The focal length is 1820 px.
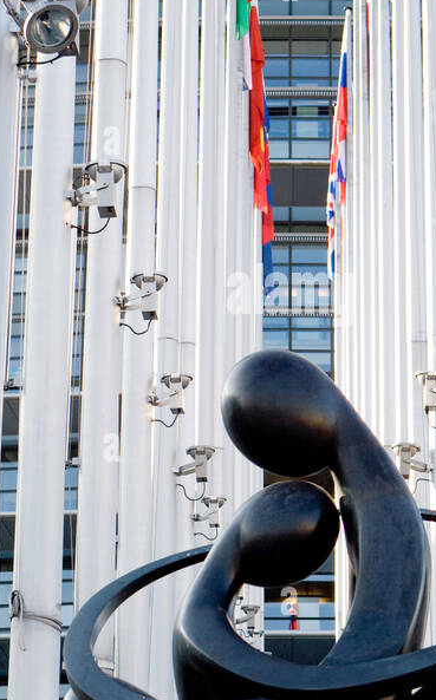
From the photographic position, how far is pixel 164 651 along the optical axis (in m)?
19.6

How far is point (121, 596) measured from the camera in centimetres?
990

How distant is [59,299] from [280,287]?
3357cm

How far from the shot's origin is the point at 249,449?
31.2ft

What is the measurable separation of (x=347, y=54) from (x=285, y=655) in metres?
13.6

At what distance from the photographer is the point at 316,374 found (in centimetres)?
954

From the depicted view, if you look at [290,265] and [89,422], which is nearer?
[89,422]

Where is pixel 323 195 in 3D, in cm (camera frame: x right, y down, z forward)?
(275, -404, 4737)

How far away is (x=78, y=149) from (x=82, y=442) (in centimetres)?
2955

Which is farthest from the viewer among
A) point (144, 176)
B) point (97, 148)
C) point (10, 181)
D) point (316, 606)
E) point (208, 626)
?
point (316, 606)

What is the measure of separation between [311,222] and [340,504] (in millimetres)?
38174

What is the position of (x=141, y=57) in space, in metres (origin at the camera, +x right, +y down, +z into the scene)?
(-0.78, -2.99, 18.59)

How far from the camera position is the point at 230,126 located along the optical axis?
29.3m

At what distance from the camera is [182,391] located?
760 inches

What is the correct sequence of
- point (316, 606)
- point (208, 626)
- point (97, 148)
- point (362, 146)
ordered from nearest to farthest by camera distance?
point (208, 626) < point (97, 148) < point (362, 146) < point (316, 606)

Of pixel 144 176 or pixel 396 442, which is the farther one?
pixel 396 442

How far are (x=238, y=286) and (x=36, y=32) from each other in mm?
21736

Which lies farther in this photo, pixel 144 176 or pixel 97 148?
pixel 144 176

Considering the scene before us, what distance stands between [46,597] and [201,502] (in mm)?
10556

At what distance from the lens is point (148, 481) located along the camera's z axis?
17431 millimetres

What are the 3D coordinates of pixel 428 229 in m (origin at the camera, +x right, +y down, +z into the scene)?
(2.32, -1.33, 19.99)

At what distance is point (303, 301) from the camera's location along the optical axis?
1813 inches

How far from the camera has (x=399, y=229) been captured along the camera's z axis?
23518mm
